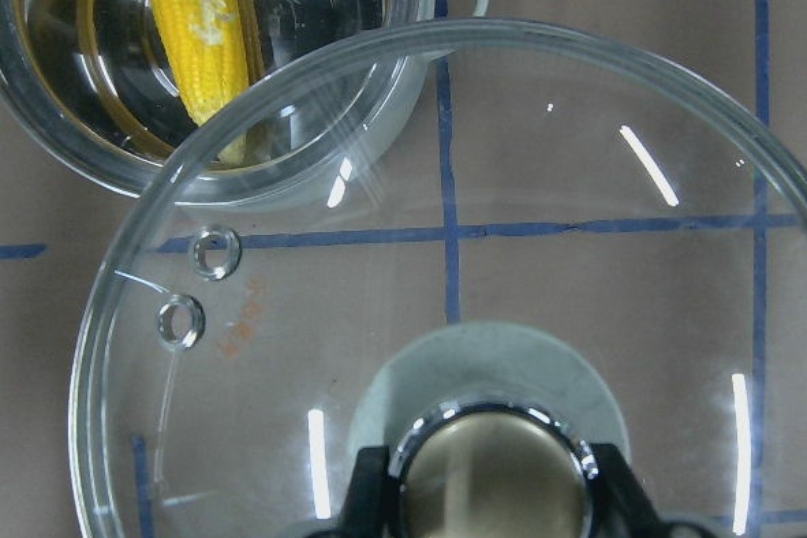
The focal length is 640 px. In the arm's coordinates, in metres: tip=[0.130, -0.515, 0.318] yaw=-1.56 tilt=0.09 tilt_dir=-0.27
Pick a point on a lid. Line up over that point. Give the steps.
Lid: pixel (583, 250)
Going straight down, the gripper lands at: (486, 479)
Error right in the picture ≈ 0.103 m
Error up in the picture ≈ 0.047 m
Picture right, in the arm's axes = (cos(yaw), sin(yaw)) = (cos(-1.56), sin(-1.56)) = (0.011, -1.000)
Picture up, in the arm's axes = (-sin(yaw), cos(yaw)) = (1.000, 0.011)
Move = error right · picture right + error up · picture up = 0.103 · (0.011, -1.000) + 0.047 · (1.000, 0.011) = (0.048, -0.102) m
Target = tip + move = (0.130, -0.515) + (0.048, -0.102) = (0.178, -0.617) m
Length of the move = √(0.048² + (-0.102)²) = 0.113 m
Lined up to begin with (within 0.02 m)? 0.113 ≥ 0.02, so no
